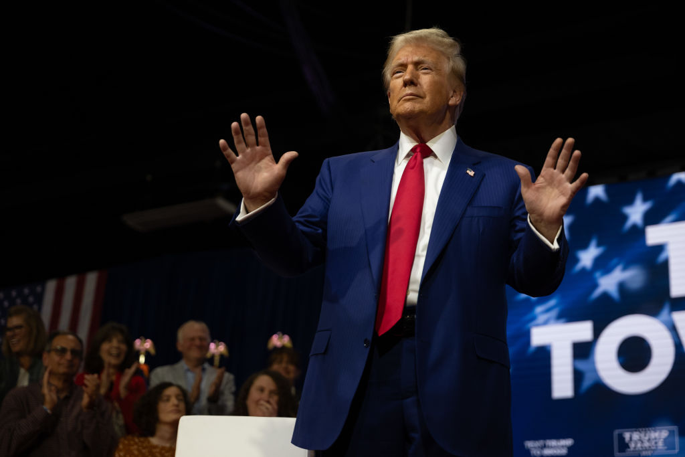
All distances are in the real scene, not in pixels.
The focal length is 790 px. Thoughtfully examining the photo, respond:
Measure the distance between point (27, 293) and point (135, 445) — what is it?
14.5ft

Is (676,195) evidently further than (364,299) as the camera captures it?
Yes

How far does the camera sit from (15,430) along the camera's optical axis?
352 cm

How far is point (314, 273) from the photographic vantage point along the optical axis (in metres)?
6.32

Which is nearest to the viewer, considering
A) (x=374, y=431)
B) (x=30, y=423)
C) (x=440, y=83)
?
(x=374, y=431)

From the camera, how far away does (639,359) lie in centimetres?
367

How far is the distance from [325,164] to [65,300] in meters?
6.07

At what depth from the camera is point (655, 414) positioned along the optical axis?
3.54 meters

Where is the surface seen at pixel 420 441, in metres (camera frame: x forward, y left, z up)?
(1.34, -0.13, -0.36)

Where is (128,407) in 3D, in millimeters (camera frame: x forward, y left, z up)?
(4266, 1163, -969)

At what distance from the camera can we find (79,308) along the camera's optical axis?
7199mm

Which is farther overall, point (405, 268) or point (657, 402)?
point (657, 402)

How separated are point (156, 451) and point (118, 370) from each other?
0.89 meters

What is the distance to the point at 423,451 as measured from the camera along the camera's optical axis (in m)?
1.33

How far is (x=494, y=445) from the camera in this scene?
1365 mm

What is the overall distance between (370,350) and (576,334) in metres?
2.72

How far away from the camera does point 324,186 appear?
175cm

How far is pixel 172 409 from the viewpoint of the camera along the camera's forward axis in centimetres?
380

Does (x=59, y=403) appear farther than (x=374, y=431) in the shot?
Yes

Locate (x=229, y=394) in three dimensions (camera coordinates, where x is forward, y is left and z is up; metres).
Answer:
(4.69, 0.68, -0.99)

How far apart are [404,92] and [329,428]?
0.74 metres

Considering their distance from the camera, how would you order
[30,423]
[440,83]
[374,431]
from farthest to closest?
[30,423] → [440,83] → [374,431]

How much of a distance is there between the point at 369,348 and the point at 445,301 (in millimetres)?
165
